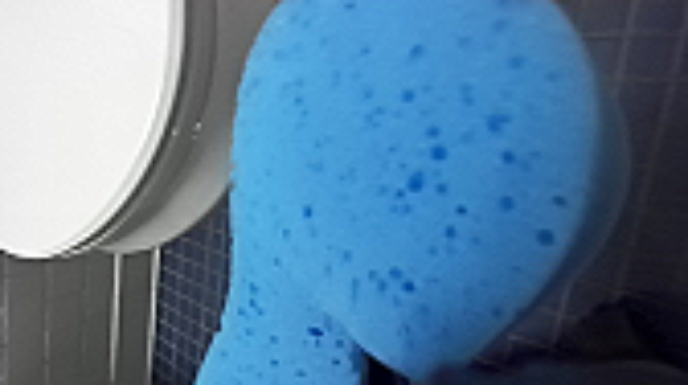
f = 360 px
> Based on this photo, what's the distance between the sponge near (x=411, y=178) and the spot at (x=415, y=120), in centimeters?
1.2 cm.
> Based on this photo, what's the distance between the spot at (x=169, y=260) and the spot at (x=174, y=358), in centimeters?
28.6 cm.
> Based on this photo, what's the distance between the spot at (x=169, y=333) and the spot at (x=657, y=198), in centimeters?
112.2 cm.
